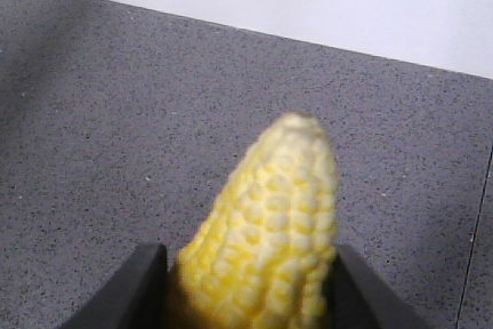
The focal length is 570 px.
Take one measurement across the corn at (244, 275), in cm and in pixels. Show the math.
Real size ≈ 3.0 cm
Edge pixels: (171, 272), (326, 280)
Size in the image = sqrt((326 - 171)^2 + (280 - 272)^2) = 155 px
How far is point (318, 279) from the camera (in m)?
0.104
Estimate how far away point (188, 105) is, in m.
0.552
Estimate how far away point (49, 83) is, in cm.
59.0
